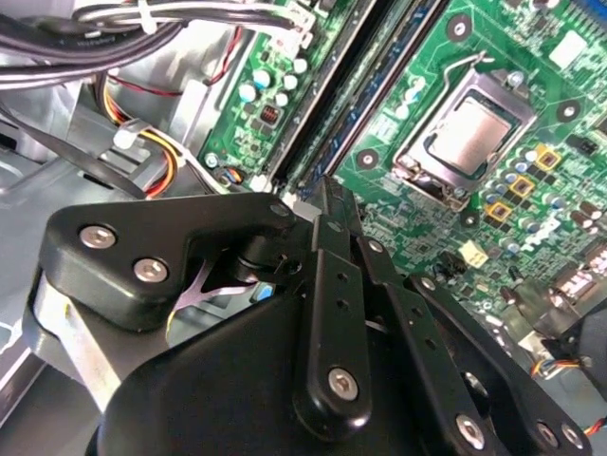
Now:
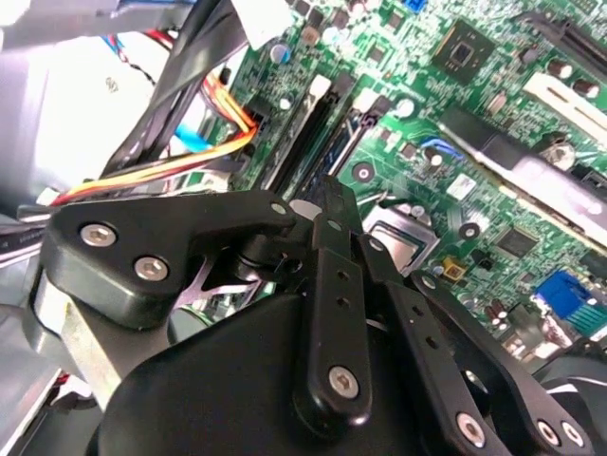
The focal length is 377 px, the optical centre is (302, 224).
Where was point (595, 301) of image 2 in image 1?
out of view
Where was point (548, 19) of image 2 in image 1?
out of view
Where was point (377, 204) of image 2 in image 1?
[471, 68]
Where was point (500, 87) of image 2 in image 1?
out of view
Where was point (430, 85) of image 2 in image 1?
out of view
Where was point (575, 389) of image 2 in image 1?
out of view
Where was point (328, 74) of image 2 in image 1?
out of view
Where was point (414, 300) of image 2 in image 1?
on the gripper
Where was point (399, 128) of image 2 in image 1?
out of view
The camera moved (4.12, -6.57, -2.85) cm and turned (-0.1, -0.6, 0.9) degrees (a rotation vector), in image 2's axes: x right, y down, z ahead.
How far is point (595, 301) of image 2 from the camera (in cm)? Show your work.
Match in image 1: out of view, so can't triangulate
Depth by eye ≈ 22.0 cm
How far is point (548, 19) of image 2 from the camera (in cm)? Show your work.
Match in image 1: out of view, so can't triangulate
Depth by eye ≈ 16.2 cm
